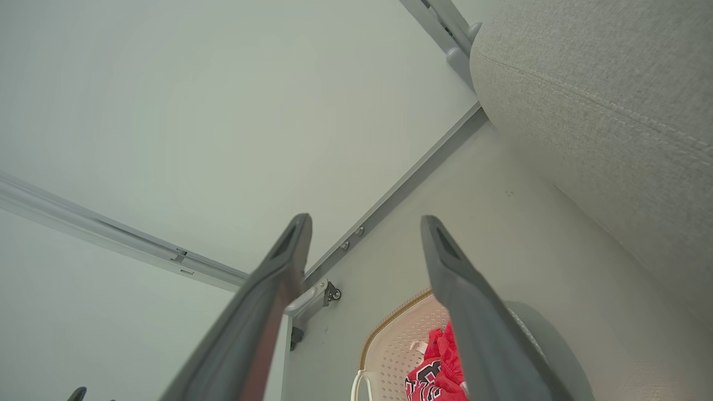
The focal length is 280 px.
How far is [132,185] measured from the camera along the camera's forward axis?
0.717 meters

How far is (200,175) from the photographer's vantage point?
72.8 cm

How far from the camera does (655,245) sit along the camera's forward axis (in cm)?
20.0

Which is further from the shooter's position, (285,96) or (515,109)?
(285,96)

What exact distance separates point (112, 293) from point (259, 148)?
1.618 ft

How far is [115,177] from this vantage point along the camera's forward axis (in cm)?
69.7

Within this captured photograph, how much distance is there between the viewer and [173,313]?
27.19 inches

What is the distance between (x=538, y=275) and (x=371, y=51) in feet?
1.829

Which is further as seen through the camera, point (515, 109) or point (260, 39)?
point (260, 39)

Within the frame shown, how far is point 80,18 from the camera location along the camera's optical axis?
49.7 centimetres

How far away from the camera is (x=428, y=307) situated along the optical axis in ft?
1.512

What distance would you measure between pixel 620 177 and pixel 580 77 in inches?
3.37

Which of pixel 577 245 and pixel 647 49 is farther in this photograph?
pixel 577 245

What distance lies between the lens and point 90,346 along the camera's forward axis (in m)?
0.544

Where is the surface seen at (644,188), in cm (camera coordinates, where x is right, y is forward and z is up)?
(19.5, 17.8, 0.8)

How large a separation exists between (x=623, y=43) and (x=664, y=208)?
0.390 feet

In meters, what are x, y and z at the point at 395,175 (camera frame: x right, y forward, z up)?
(0.112, 0.801, 0.071)

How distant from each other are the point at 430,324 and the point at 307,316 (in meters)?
0.613

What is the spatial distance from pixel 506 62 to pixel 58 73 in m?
0.849

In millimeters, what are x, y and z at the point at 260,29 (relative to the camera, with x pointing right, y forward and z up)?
(-201, 561, 354)

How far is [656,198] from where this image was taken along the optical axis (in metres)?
0.172

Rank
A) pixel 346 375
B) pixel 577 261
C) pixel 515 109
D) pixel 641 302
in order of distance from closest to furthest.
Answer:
pixel 515 109, pixel 641 302, pixel 577 261, pixel 346 375

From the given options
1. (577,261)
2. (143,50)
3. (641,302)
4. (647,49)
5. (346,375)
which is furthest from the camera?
(346,375)
